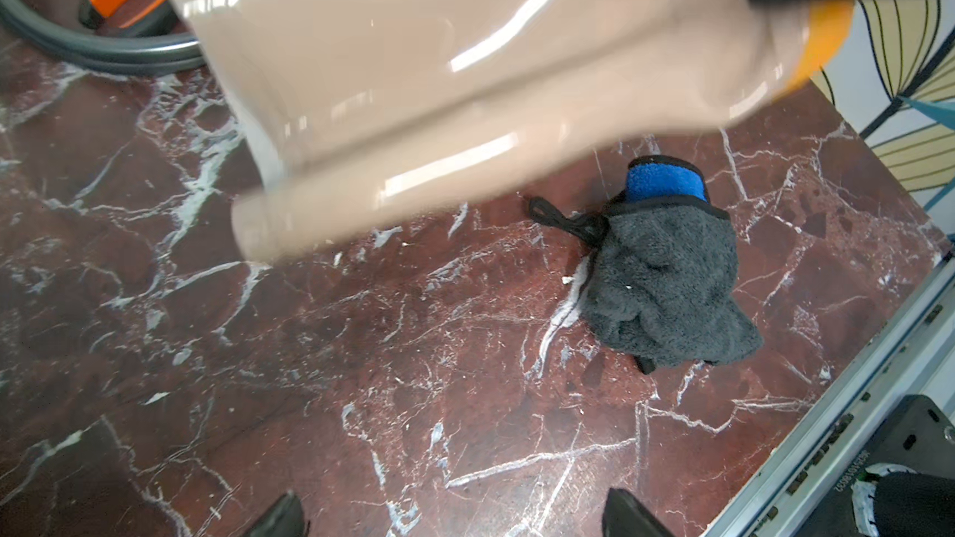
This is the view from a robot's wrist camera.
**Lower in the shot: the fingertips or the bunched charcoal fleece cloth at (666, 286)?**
The fingertips are lower in the shot.

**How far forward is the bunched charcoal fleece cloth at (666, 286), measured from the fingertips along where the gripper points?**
15.1 centimetres in the pointing direction.

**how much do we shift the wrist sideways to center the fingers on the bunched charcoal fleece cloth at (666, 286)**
Estimate: 13.6 centimetres right.

